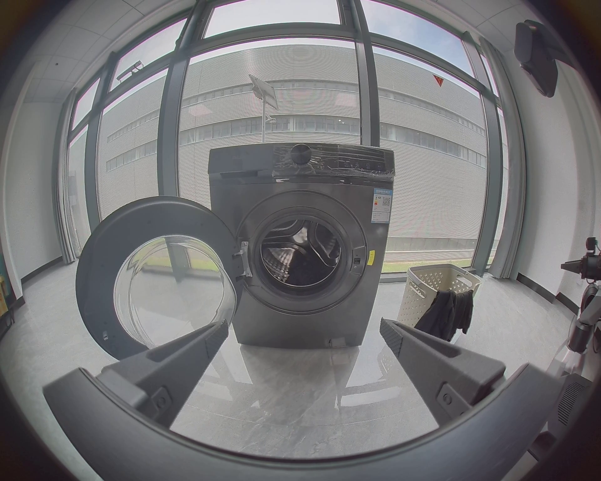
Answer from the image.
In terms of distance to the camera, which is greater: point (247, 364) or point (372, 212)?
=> Point (247, 364)
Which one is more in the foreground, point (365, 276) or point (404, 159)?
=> Point (365, 276)
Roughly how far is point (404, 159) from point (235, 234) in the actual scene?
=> 1.249 m
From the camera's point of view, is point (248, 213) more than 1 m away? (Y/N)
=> N
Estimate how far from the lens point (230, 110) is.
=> 0.935 m
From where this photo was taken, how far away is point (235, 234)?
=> 0.508 m
